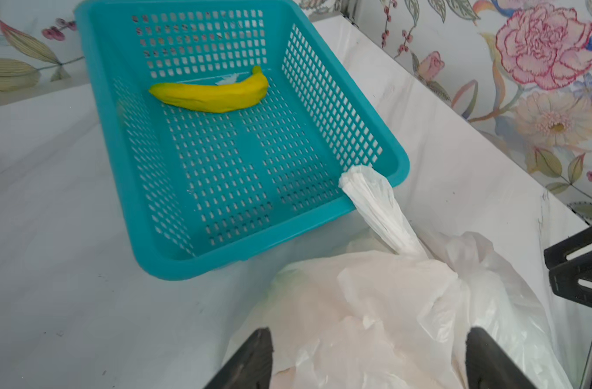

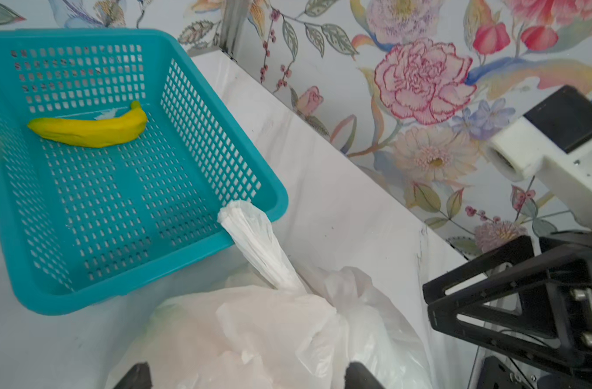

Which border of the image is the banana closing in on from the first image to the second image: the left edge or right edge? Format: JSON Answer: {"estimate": "left edge"}
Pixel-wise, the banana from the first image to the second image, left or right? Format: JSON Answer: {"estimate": "left"}
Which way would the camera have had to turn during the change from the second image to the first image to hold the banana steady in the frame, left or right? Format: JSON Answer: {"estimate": "right"}
